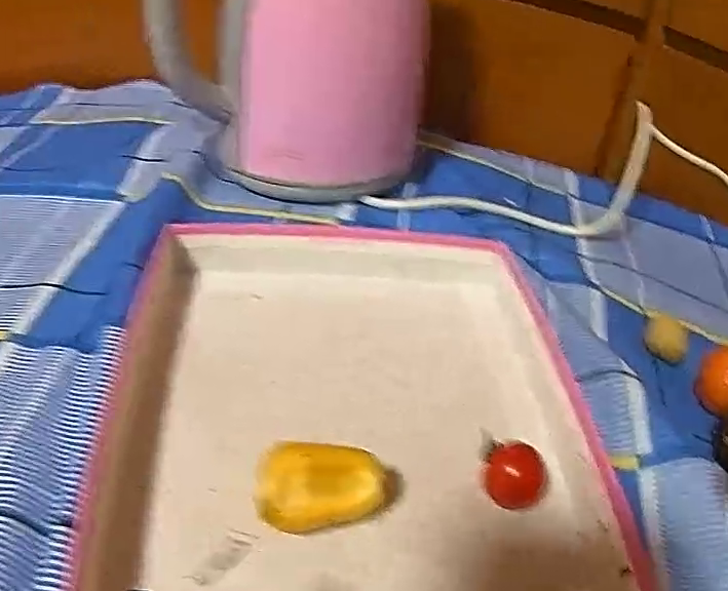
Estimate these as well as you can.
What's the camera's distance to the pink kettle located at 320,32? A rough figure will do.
37 cm.
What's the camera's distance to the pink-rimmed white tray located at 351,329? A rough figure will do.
32 cm.
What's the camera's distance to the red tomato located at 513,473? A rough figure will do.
22 cm.
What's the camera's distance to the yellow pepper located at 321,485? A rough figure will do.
20 cm.
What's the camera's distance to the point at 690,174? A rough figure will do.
55 cm.
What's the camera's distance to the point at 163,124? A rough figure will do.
50 cm.
